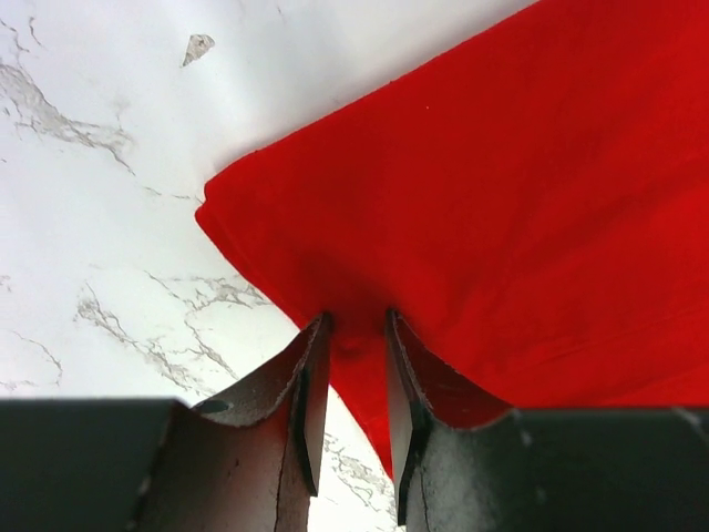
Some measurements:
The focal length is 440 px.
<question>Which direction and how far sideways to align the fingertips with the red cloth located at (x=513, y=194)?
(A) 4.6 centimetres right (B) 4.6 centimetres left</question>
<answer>(A)</answer>
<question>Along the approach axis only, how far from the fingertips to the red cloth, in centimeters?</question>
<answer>1.6 centimetres</answer>
